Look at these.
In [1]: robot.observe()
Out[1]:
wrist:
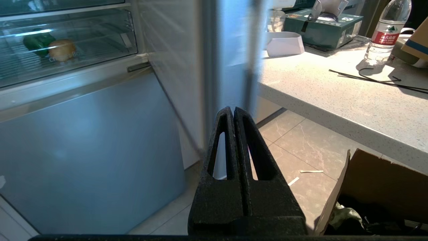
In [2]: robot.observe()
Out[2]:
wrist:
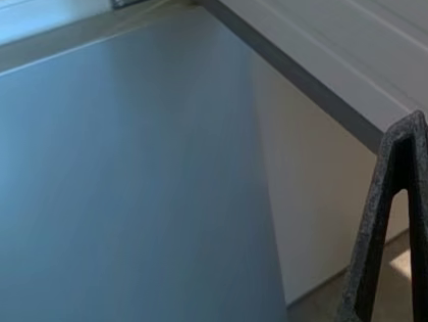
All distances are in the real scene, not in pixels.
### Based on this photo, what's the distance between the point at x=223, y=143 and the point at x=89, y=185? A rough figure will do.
about 18 centimeters

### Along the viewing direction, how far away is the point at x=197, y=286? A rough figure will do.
about 104 centimeters

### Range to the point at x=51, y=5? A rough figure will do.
about 81 centimeters

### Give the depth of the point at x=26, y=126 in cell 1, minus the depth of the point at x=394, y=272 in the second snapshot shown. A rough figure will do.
-77 centimeters

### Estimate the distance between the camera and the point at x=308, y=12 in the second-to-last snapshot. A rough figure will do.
about 86 centimeters

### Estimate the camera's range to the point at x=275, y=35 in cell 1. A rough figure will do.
about 77 centimeters

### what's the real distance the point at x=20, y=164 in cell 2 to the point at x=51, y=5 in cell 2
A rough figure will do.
about 18 centimeters

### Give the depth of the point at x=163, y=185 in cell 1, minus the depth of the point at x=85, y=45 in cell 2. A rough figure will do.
33 centimeters

